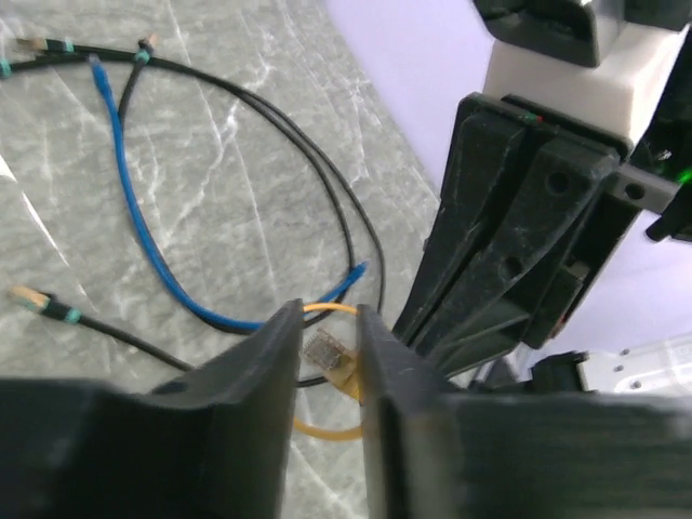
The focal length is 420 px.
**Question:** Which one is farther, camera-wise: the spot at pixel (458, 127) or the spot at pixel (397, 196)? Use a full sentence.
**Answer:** Of the spot at pixel (458, 127) and the spot at pixel (397, 196), the one with the larger depth is the spot at pixel (397, 196).

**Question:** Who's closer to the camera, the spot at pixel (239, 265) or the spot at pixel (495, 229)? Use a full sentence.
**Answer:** In the depth comparison of the spot at pixel (239, 265) and the spot at pixel (495, 229), the closer one is the spot at pixel (495, 229).

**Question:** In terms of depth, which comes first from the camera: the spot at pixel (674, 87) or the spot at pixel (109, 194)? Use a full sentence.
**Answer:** Out of the spot at pixel (674, 87) and the spot at pixel (109, 194), closest to the camera is the spot at pixel (674, 87).

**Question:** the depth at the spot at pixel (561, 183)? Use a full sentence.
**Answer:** The spot at pixel (561, 183) lies at roughly 5.4 inches from the camera.

